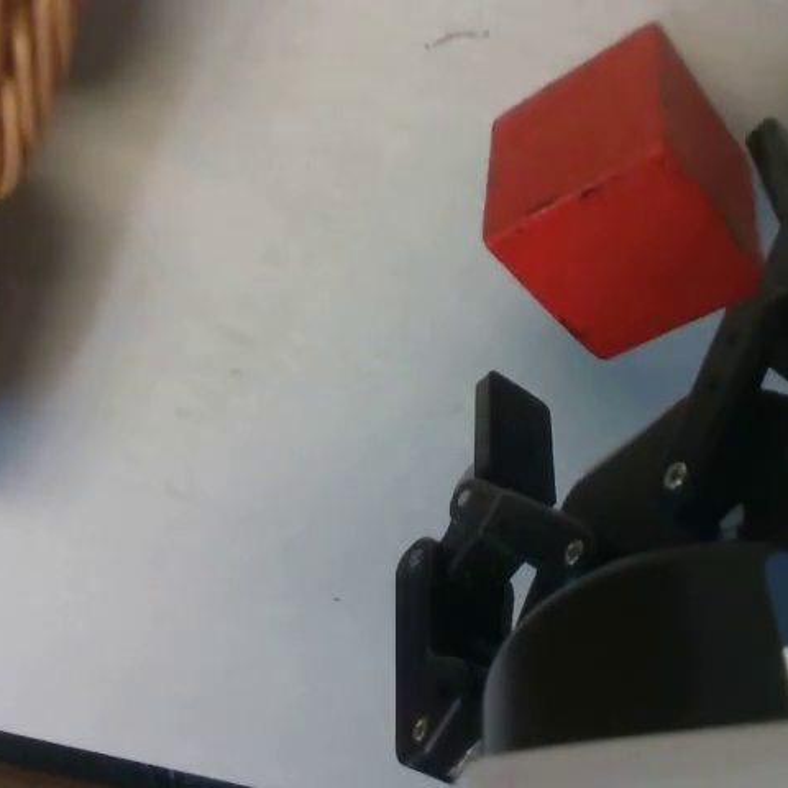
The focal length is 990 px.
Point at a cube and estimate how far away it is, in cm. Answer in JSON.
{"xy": [623, 191], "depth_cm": 20.3}
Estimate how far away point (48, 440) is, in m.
0.37
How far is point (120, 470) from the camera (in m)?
0.38
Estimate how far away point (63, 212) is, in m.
0.29
